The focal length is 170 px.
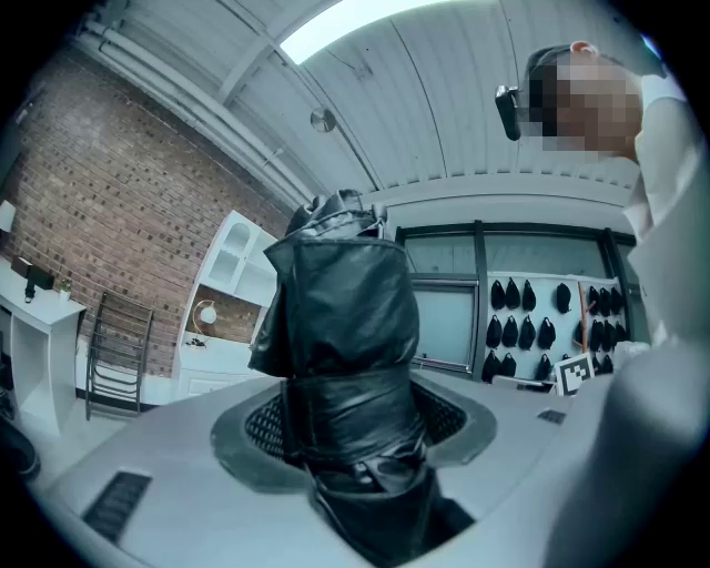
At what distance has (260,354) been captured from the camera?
8.7cm

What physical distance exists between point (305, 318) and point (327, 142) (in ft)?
6.042

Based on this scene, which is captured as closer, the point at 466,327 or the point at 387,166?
the point at 466,327

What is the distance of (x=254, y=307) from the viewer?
5.145 feet

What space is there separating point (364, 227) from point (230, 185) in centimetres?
184.0

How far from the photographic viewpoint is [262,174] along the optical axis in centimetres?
141.1

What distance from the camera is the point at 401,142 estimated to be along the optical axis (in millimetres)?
1121

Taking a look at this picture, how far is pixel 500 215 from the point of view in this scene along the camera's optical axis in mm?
1144

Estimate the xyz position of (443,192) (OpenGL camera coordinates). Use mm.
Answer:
(800, 849, -1264)

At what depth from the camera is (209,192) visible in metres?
1.060

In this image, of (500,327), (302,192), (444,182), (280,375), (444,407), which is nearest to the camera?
(444,407)

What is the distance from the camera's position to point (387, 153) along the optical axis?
126.2 centimetres

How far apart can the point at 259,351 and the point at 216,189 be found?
179.4cm

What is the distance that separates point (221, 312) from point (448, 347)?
1993 mm

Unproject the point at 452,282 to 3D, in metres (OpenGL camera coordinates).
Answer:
(0.833, 0.044, -1.288)

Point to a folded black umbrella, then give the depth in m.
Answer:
(338,323), 0.079 m

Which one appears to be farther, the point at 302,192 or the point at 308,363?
the point at 302,192

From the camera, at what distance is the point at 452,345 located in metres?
1.184
